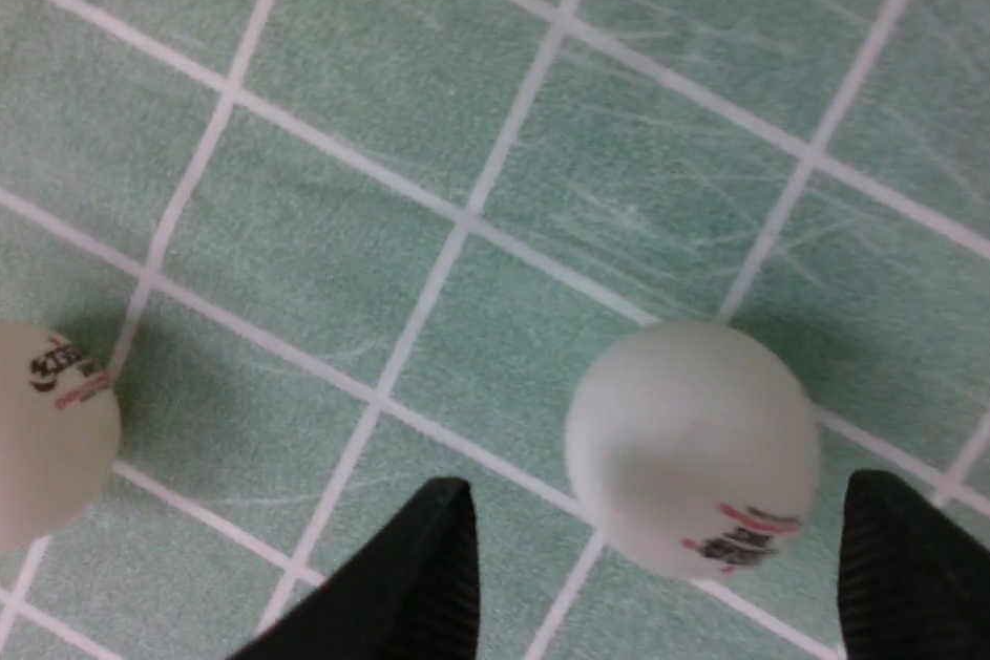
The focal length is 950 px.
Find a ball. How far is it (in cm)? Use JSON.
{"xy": [693, 451], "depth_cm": 13.9}
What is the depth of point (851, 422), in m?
0.17
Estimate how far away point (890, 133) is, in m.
0.16
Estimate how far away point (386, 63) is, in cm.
17.0
